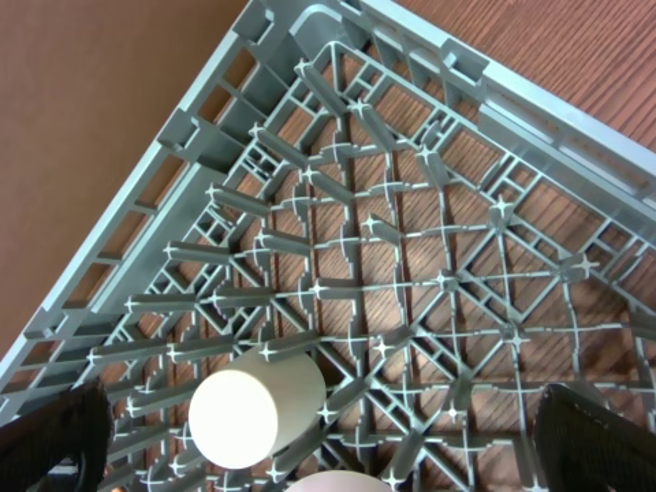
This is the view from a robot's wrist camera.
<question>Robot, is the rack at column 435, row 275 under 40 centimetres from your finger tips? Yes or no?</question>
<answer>yes</answer>
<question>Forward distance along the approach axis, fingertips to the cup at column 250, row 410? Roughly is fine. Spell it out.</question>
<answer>twelve centimetres</answer>
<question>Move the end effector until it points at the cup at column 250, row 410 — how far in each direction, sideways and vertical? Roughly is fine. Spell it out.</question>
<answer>four centimetres left and thirteen centimetres down</answer>
